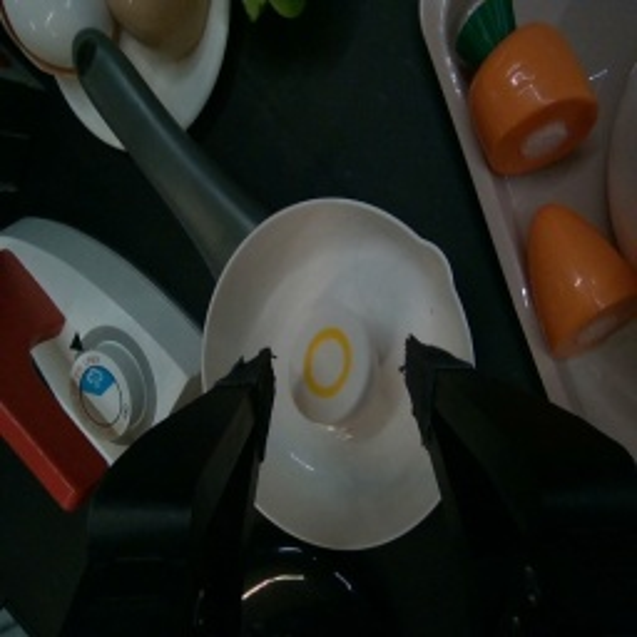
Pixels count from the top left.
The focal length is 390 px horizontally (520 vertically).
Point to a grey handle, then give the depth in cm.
[155, 138], 18.1 cm
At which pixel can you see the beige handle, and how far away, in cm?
I don't see a beige handle.
